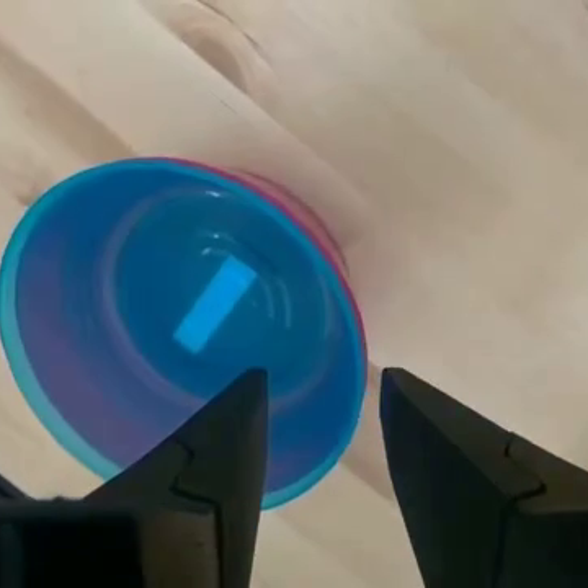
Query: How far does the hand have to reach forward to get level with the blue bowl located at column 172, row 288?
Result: I'd say 8.9 cm.
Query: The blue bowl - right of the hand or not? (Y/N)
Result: N
